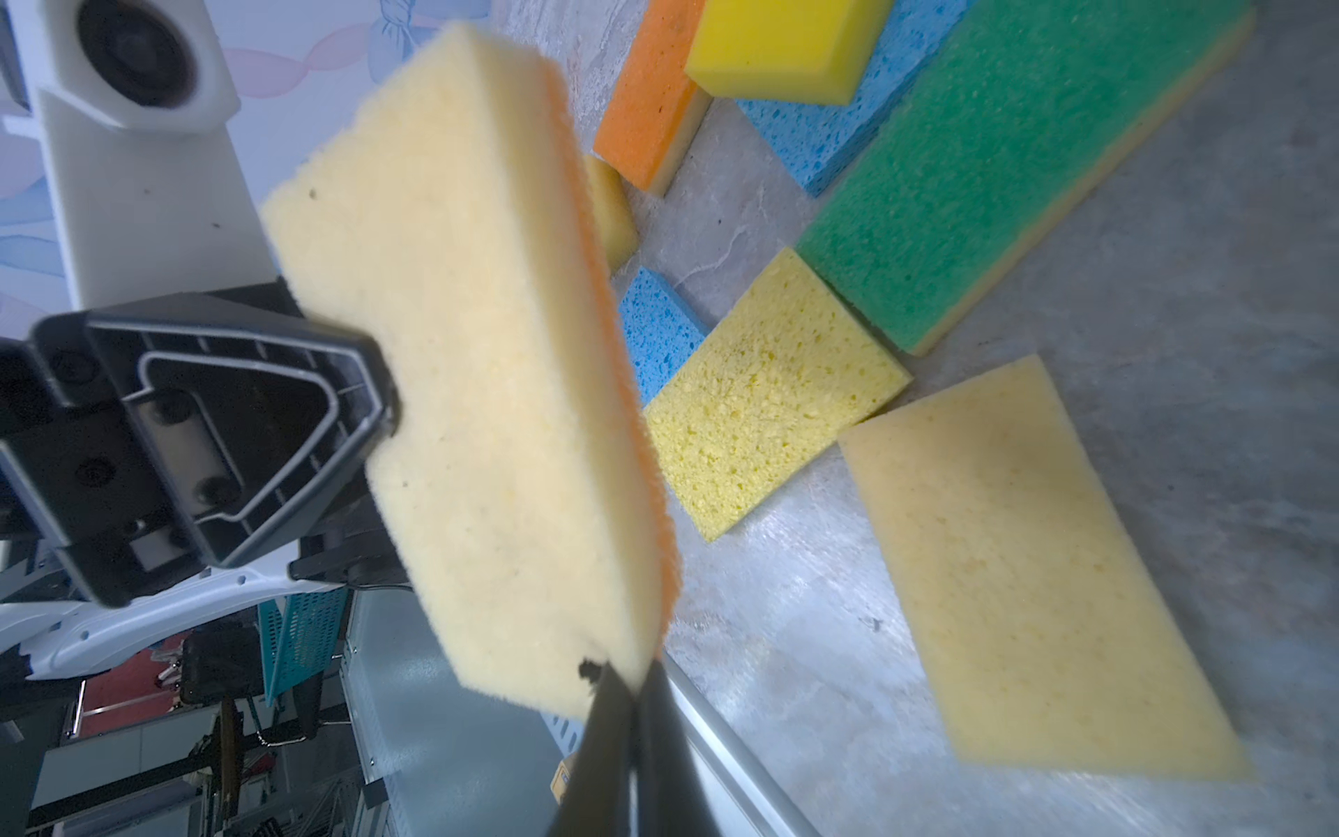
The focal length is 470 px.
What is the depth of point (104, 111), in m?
0.118
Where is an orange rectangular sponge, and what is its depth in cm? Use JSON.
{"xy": [657, 106], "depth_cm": 27.8}
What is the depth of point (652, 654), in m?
0.084
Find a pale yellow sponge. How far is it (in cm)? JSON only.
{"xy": [1067, 678], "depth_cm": 14.5}
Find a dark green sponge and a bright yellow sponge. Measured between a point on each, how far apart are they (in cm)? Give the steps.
Dark green sponge: pixel (1053, 82), depth ≈ 15.0 cm
Bright yellow sponge: pixel (788, 50), depth ≈ 19.6 cm
Gap across the image ≈ 8.2 cm
Depth gap = 19.6 − 15.0 = 4.6 cm
Distance = √(gap across the image² + depth gap²) = √(8.2² + 4.6²) = 9.4 cm
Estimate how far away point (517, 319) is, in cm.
7.3
